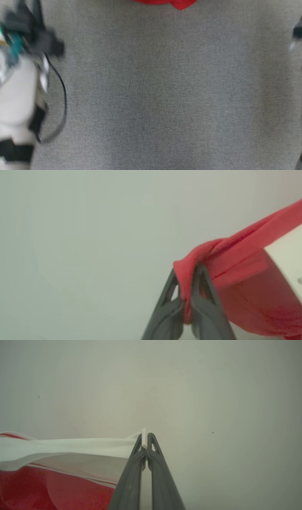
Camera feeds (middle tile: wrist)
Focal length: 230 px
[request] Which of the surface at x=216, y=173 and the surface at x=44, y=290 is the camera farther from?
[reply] the surface at x=44, y=290
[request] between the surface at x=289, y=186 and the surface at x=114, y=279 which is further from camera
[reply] the surface at x=114, y=279
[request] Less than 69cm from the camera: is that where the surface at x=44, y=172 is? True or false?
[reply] true
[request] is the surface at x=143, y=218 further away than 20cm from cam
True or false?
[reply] true
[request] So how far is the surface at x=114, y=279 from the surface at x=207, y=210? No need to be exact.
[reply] 19cm
